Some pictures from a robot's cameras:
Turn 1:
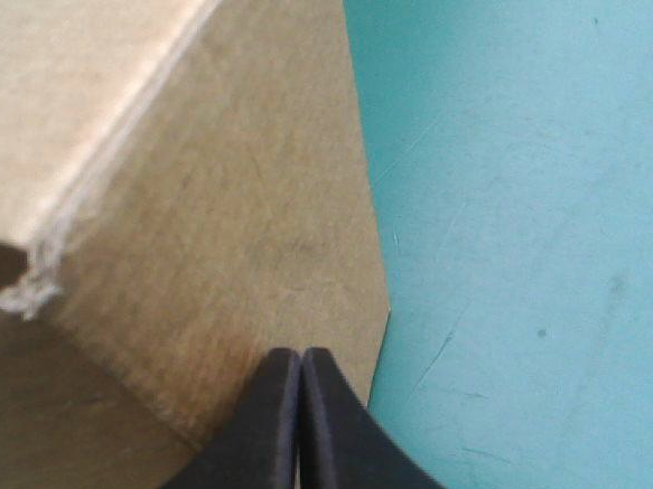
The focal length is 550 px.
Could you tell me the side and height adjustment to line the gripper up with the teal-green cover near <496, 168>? 96mm right, then 12mm up
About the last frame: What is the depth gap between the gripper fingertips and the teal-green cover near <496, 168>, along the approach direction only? 162mm
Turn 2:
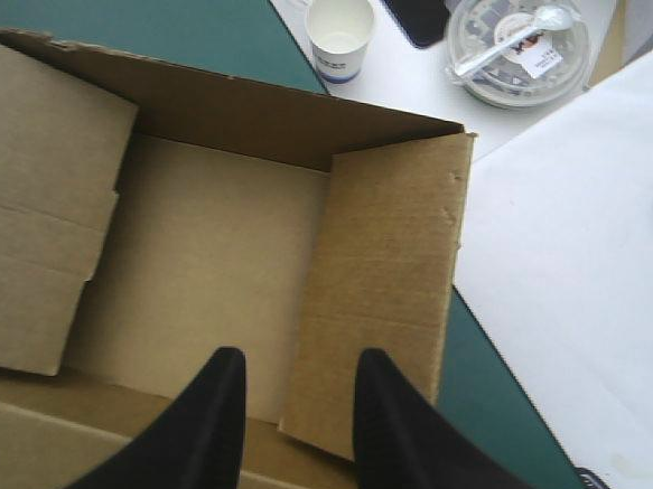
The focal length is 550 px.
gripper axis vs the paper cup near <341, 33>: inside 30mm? no
